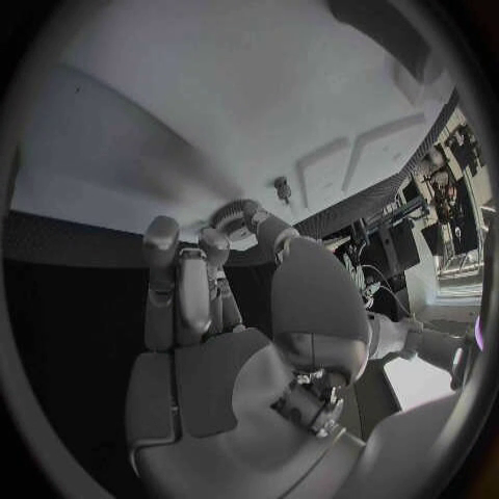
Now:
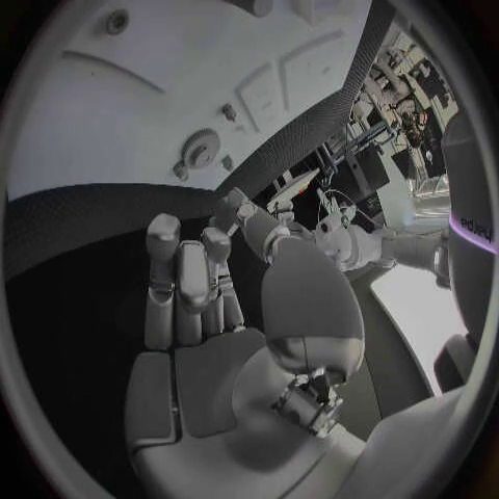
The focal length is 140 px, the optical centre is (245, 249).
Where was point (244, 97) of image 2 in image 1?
[306, 173]
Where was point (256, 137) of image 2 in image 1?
[301, 212]
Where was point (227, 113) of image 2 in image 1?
[279, 189]
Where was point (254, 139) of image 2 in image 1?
[298, 214]
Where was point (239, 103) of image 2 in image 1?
[297, 179]
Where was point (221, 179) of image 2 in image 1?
[253, 243]
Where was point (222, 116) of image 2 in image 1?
[273, 191]
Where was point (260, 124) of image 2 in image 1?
[311, 201]
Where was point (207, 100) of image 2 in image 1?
[257, 166]
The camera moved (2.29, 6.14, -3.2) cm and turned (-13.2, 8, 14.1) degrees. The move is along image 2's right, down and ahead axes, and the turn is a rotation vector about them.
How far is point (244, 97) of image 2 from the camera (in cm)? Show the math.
Match in image 1: (306, 173)
Lens distortion: too large to triangulate
Depth ≈ 13.5 cm
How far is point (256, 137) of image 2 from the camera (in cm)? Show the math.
Match in image 1: (301, 212)
Lens distortion: too large to triangulate
Depth ≈ 24.9 cm
